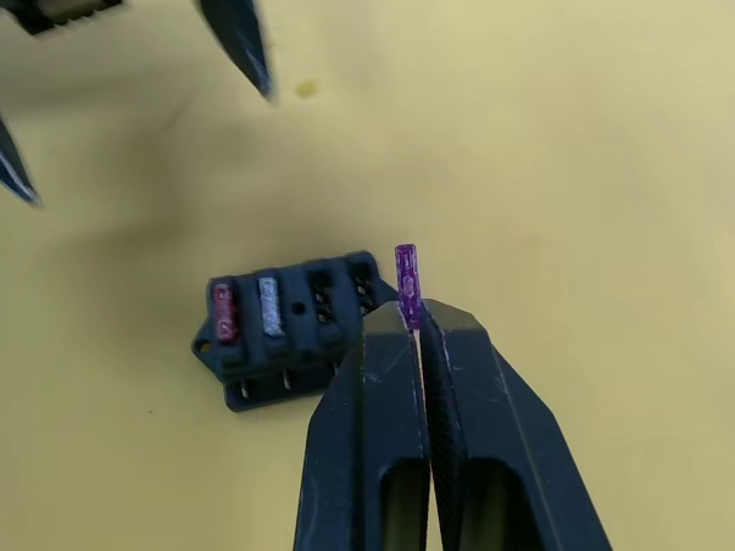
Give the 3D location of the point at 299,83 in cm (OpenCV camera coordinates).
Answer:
(-3.3, -9.4, 23.4)

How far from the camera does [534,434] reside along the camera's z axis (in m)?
0.063

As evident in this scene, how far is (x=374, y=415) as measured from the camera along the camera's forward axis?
0.207 feet

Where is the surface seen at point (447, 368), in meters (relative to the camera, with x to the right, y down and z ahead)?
(0.012, 0.014, 0.071)

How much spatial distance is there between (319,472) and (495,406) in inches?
0.99

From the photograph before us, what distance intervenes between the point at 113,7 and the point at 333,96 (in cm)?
9.7

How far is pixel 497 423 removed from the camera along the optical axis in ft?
0.208

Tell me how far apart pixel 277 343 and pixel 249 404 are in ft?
0.097

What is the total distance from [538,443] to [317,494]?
2.9cm

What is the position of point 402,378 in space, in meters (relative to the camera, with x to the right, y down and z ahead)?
(0.005, 0.015, 0.068)

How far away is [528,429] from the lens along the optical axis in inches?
2.51

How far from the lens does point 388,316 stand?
8.5 centimetres

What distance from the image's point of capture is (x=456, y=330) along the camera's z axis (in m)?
0.078

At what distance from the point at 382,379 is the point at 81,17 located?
0.186m

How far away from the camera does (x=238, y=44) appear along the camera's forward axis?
150mm

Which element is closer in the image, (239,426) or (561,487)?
(561,487)

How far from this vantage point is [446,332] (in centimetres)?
7.8

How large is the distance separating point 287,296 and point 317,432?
100 millimetres

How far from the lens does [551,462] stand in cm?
6.1
